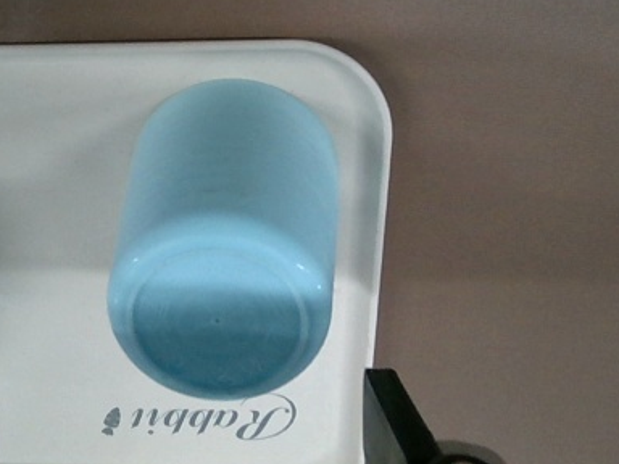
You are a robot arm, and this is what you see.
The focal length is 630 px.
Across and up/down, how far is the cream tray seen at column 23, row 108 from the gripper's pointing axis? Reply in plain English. The in-plane displacement from the gripper axis to the cream tray seen at column 23, row 108 amounts to 6.1 centimeters to the left and 7.1 centimeters up.
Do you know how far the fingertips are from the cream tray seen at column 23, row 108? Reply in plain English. That's about 11.4 centimeters.
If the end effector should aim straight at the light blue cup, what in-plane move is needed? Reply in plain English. The offset is 1.2 centimeters to the right and 4.4 centimeters up.
